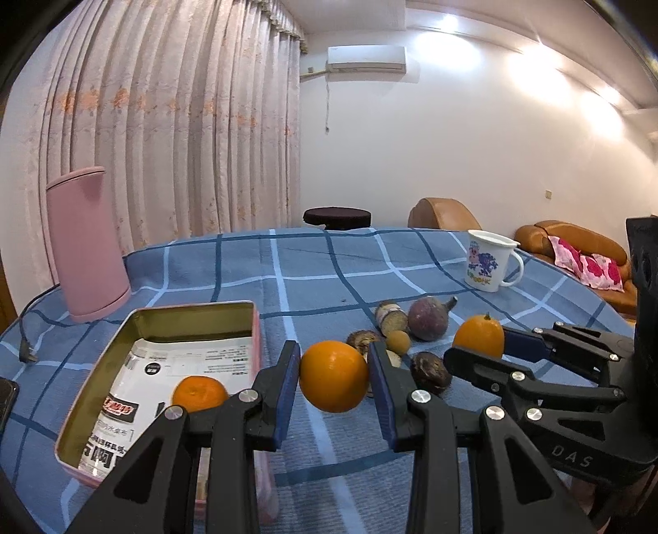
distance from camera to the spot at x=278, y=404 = 3.0in.
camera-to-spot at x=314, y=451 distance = 5.8in.
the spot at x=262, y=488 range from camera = 3.4in.
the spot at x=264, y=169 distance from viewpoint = 77.5in.
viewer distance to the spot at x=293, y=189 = 95.1in.
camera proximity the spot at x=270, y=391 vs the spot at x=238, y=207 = The spot at x=270, y=391.
